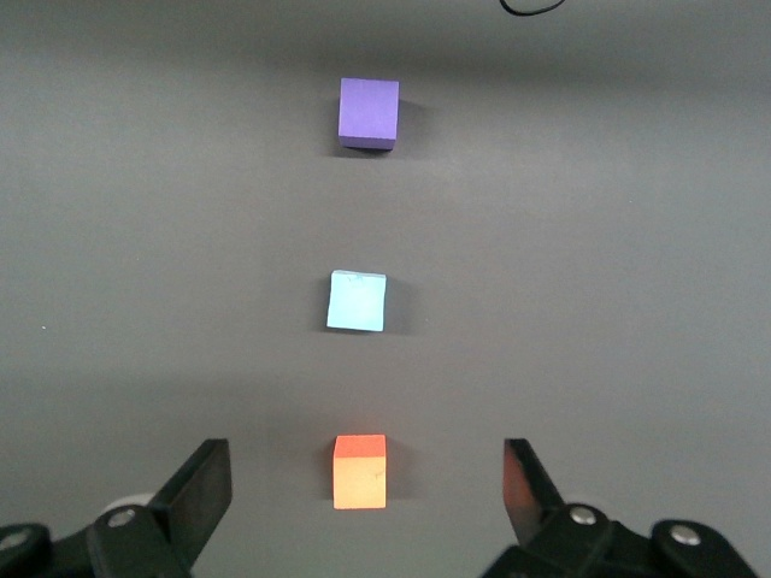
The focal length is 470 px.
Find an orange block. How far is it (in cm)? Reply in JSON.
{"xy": [359, 471], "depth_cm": 54.0}
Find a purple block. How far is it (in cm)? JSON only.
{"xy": [370, 111], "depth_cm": 49.8}
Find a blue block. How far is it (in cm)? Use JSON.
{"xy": [357, 301], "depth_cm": 53.3}
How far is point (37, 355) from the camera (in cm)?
56.4
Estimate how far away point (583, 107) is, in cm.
56.0
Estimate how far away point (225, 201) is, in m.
0.555
